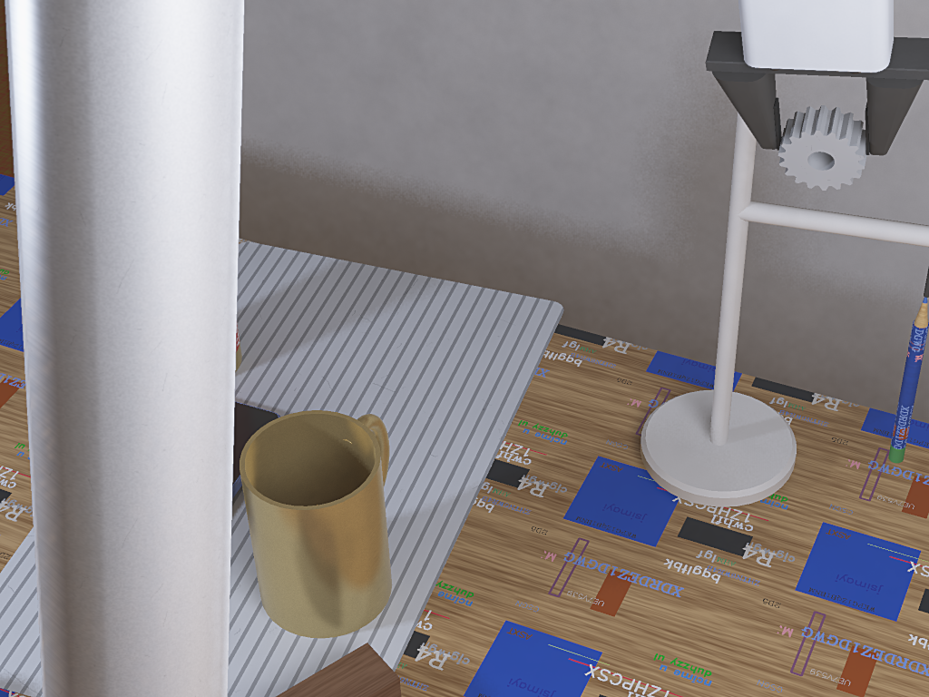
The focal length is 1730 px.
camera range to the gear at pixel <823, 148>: 78.4 cm
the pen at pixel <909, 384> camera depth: 104.5 cm
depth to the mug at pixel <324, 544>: 99.0 cm
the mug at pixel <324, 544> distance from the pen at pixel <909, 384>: 36.4 cm
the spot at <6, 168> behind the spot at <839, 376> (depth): 107.0 cm
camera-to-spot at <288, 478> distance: 105.7 cm
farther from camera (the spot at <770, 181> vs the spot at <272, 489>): the spot at <770, 181>
